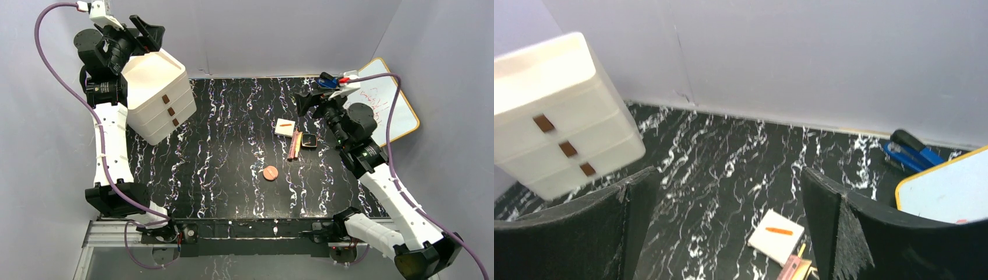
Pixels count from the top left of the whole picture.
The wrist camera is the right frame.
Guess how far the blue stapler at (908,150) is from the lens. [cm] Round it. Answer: roughly 53 cm
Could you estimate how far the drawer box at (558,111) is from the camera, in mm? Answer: roughly 502 mm
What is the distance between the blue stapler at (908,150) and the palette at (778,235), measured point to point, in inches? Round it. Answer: roughly 13 in
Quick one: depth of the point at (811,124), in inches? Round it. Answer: roughly 27 in
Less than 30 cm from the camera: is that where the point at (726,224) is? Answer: nope
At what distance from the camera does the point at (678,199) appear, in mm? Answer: roughly 572 mm
